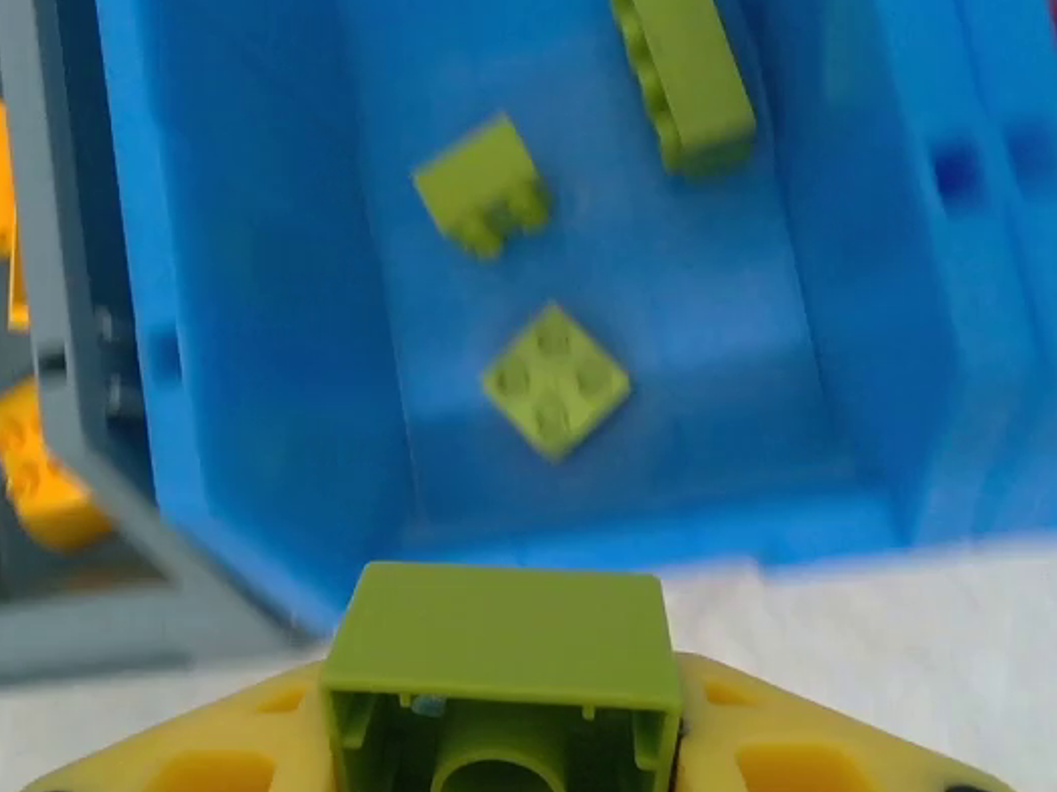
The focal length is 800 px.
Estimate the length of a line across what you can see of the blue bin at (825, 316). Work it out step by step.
Real size ≈ 15.4 cm
Edges: (132, 282), (1013, 175)
Size in the image = √((1013 − 132)² + (282 − 175)²) = 887 px
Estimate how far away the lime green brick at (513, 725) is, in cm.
6.9
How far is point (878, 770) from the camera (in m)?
0.063
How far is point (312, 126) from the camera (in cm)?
23.0
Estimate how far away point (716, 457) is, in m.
0.232
